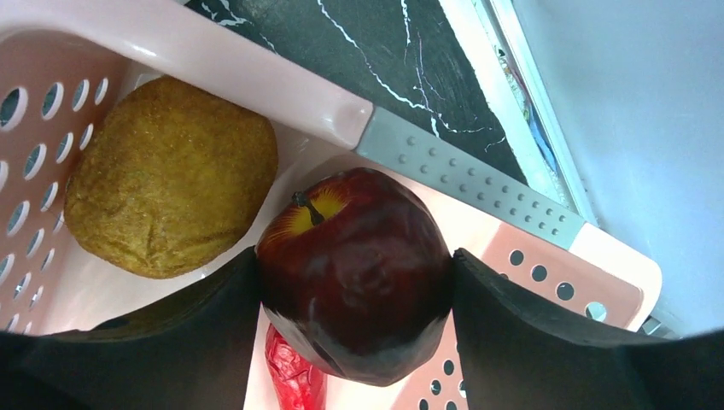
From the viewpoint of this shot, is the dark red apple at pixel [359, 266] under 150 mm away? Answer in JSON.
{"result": true}
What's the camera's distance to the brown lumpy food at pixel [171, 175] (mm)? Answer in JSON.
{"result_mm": 102}
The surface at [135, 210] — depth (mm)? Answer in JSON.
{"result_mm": 103}
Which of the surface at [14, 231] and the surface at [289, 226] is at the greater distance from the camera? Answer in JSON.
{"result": "surface at [289, 226]"}
